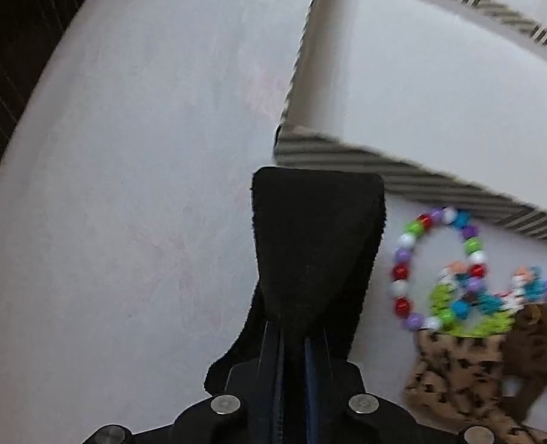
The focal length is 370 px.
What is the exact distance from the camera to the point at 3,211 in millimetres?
176

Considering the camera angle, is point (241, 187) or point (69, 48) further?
point (69, 48)

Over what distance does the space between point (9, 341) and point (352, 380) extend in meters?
0.176

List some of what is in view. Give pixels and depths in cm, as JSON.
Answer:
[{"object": "leopard-print bow", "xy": [470, 392], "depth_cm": 14.0}, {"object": "round white table", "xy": [127, 168], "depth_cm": 19.5}, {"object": "black fabric bow", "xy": [318, 246], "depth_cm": 12.0}, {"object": "striped tray", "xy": [452, 187], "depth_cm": 18.1}]

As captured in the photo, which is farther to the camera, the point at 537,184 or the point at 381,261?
the point at 537,184

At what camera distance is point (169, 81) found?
0.218 m

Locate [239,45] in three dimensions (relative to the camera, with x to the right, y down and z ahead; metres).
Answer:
(-0.025, -0.122, 0.235)

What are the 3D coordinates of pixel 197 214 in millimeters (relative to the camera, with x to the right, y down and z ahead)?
(-39, -4, 190)

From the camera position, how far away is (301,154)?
18.9 cm

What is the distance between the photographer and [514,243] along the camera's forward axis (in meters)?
0.206

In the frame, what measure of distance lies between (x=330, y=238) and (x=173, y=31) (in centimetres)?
20.2

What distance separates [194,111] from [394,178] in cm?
12.2

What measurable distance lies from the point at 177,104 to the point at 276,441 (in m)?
0.194

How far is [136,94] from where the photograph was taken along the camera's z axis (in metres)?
0.212

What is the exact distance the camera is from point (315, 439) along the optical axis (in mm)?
69

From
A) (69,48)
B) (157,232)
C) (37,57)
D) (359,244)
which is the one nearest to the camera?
(359,244)

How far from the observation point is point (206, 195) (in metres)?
0.194

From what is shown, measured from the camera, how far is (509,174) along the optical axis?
227 millimetres
